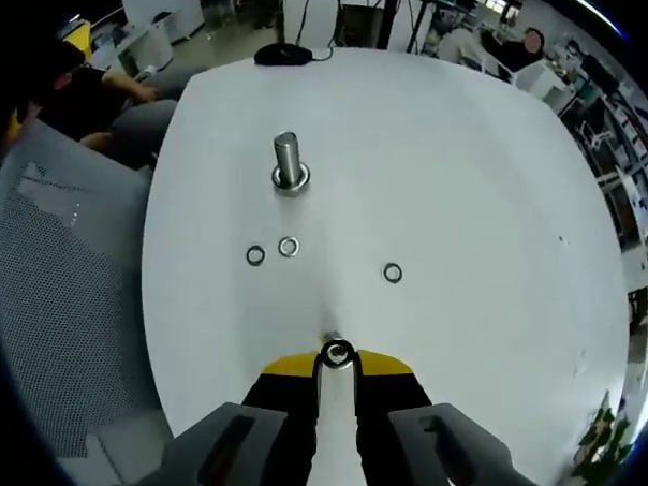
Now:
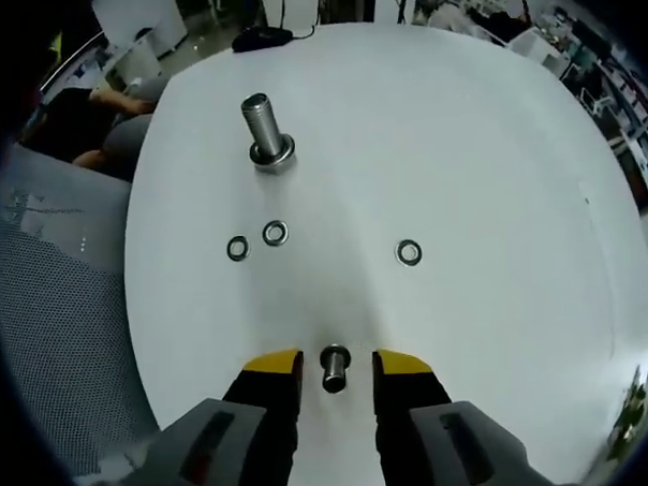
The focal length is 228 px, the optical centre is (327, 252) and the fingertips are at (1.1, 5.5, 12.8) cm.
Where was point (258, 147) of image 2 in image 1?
[279, 172]
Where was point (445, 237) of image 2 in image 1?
[424, 263]
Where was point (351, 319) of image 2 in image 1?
[346, 325]
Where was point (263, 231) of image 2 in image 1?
[278, 244]
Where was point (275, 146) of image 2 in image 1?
[294, 175]
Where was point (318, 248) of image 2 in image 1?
[322, 263]
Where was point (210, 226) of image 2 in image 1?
[228, 234]
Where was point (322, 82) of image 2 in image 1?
[336, 111]
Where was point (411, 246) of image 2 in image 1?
[394, 268]
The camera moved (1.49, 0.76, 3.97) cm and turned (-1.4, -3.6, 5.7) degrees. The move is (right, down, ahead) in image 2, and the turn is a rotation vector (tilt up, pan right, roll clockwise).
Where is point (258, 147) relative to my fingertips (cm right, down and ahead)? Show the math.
Same point in image 1: (279, 172)
Lens distortion: too large to triangulate
Depth ≈ 15.6 cm
Right of the camera ≈ -5.4 cm
Down from the camera ≈ -8.1 cm
From the fingertips = (right, down, depth) − fingertips = (-5.4, -8.1, 15.6) − (1.1, 5.5, 12.8) = (-6.5, -13.6, 2.8) cm
Would closing now pinch that exact spot? no
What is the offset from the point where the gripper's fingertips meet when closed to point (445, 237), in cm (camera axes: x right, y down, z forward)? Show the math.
Same point in image 1: (424, 263)
Lens distortion: too large to triangulate
Depth ≈ 15.7 cm
Right of the camera ≈ 9.0 cm
Down from the camera ≈ -1.2 cm
From the fingertips = (right, down, depth) − fingertips = (9.0, -1.2, 15.7) − (1.1, 5.5, 12.8) = (7.9, -6.7, 2.9) cm
Would closing now pinch that exact spot? no
